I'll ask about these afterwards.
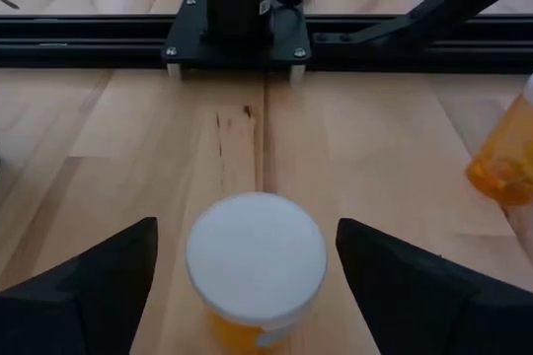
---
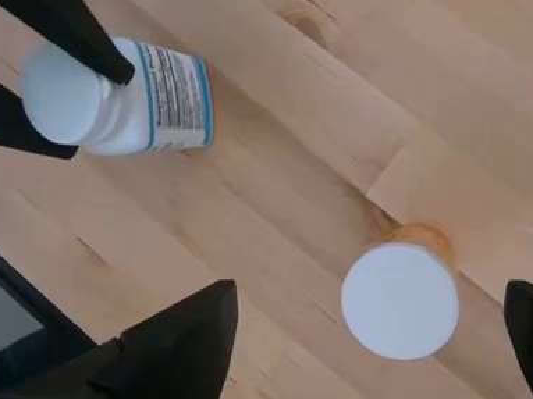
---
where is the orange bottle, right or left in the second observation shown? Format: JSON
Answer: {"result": "right"}
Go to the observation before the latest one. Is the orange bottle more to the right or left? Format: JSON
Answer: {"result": "right"}
